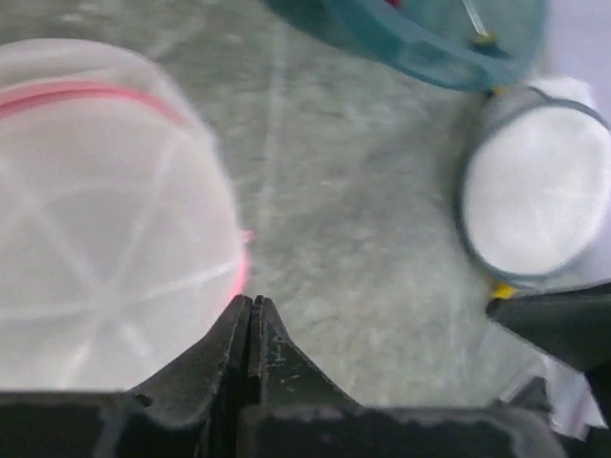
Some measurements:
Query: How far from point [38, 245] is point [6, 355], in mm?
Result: roughly 40 millimeters
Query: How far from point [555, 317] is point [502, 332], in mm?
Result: roughly 295 millimeters
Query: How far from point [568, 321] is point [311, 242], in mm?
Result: roughly 156 millimeters
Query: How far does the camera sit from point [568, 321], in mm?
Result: roughly 235 millimeters
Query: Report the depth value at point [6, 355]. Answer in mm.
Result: roughly 172 millimeters
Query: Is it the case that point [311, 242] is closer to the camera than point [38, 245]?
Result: no
